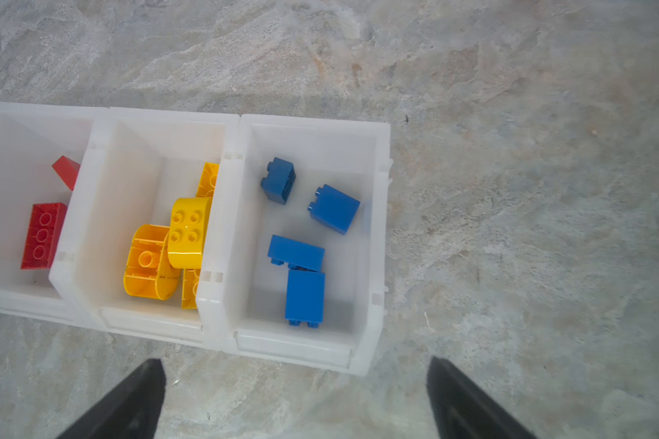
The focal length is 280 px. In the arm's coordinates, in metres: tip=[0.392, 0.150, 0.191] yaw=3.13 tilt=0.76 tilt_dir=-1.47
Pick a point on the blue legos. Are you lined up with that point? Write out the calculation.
Blue legos: at (305, 293)
Spot straight below the gripper: (312, 332)
Offset right in the picture ≈ -0.006 m
Offset up in the picture ≈ 0.029 m
Picture right, in the arm's axes = (cos(yaw), sin(yaw)) = (cos(3.13), sin(3.13)) = (-1.000, 0.012)
Picture up, in the arm's axes = (-sin(yaw), cos(yaw)) = (-0.012, -1.000)
Move = offset right * picture right + offset up * picture up = -0.006 * (-1.000, 0.012) + 0.029 * (-0.012, -1.000) = (0.006, -0.029) m
Target = tip + move = (0.392, 0.150) + (0.006, -0.029) = (0.398, 0.121) m
Length of the move = sqrt(0.006^2 + (-0.029)^2) = 0.030 m
Lined up (within 0.02 m)? 0.030 >= 0.02, so no
